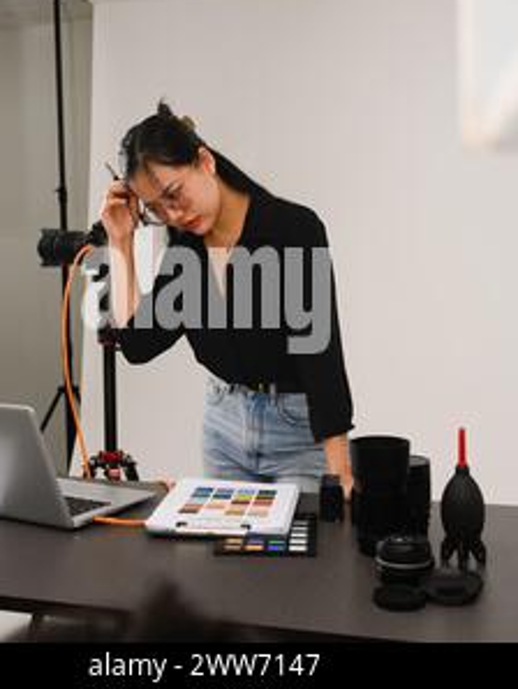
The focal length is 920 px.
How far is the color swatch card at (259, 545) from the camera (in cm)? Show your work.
Edge pixels: (215, 542), (316, 542)
Actual size ≈ 16.9 cm
Apparent size = 316 - 215 = 101 px
Depth = focal length · actual size / apparent size = 920 · 16.9 / 101 = 153.9 cm
